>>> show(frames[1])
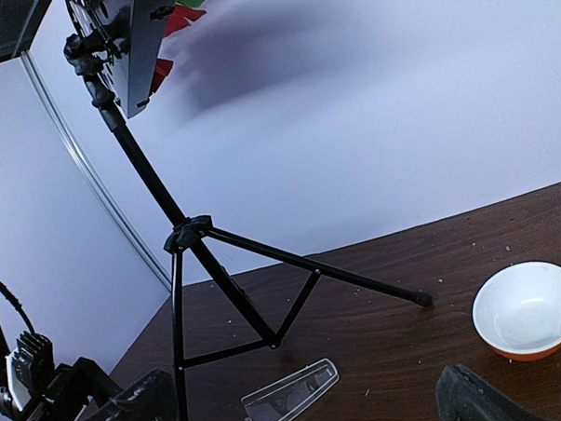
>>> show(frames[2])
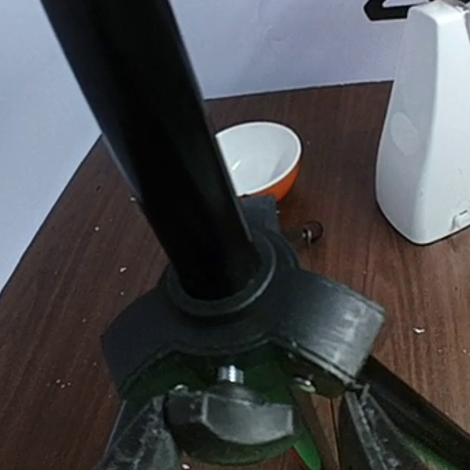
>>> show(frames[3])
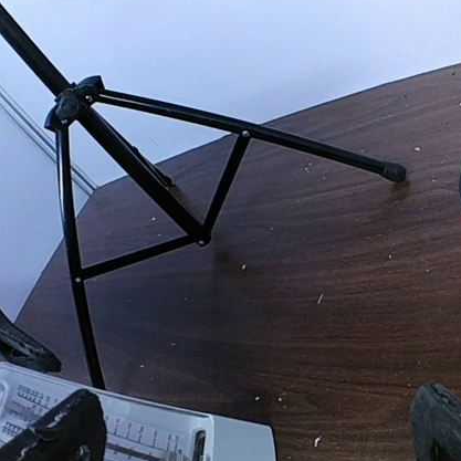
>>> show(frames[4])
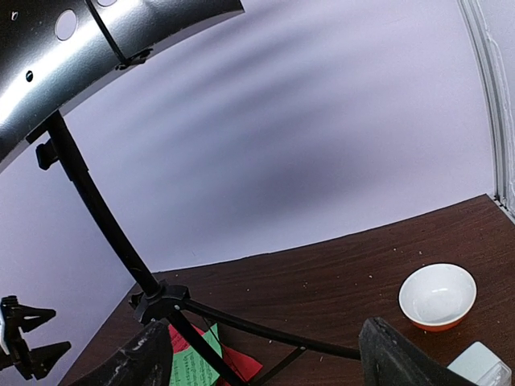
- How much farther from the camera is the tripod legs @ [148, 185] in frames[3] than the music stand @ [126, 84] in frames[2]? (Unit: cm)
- 31.9 centimeters
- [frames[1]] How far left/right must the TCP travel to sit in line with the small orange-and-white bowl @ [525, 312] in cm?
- 24.2 centimeters right
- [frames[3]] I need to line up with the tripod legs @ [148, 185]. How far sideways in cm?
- 10.9 centimeters left
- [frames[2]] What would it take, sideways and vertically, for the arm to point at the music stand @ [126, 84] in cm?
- 1.9 centimeters left, 7.2 centimeters up
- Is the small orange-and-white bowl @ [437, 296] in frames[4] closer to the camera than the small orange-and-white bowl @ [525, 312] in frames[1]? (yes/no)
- No
